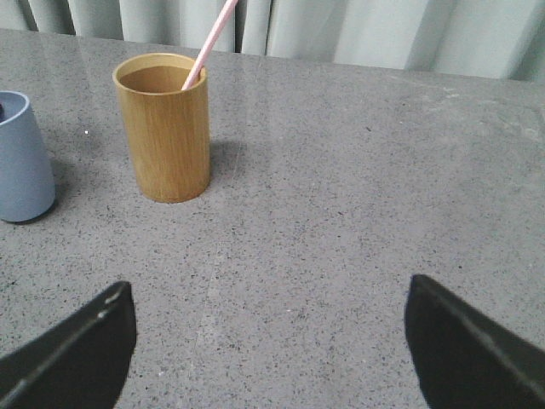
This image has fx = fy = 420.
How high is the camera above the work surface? 31.4cm
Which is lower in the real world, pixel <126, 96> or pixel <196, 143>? Pixel <196, 143>
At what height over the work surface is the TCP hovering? 21.1cm
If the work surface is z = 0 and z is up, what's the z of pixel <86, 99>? 0.0cm
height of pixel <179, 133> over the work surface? 8.9cm
